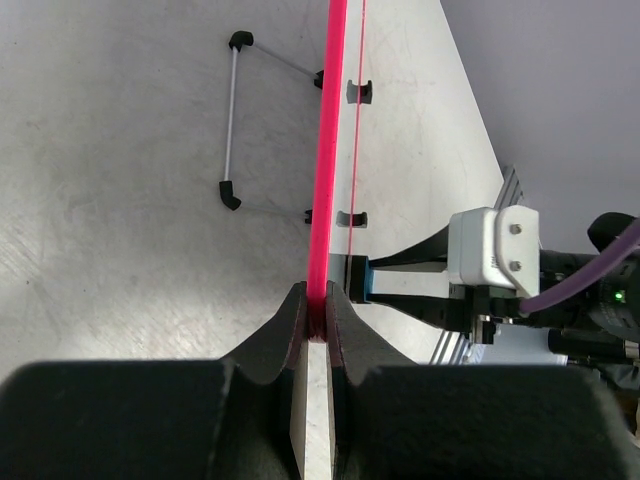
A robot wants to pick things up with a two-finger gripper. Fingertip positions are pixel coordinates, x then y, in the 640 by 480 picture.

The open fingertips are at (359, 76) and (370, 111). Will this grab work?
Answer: Yes

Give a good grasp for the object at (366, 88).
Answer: [[358, 73], [368, 114]]

